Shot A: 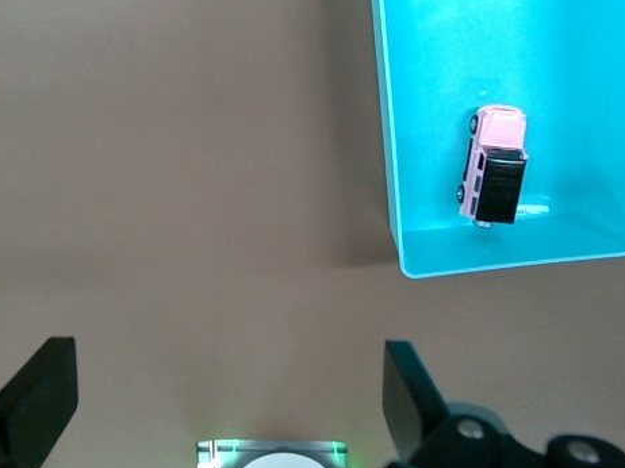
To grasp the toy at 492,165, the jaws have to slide right.
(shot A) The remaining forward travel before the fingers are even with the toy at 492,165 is 0.377 m.
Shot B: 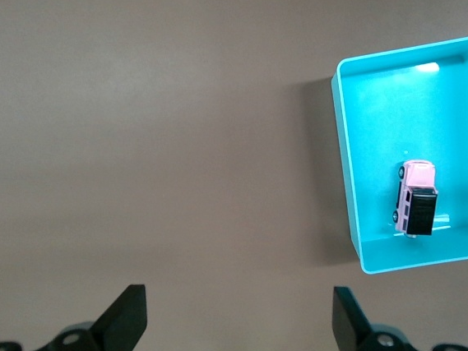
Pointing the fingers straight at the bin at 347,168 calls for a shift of 0.144 m to the right and 0.035 m up.
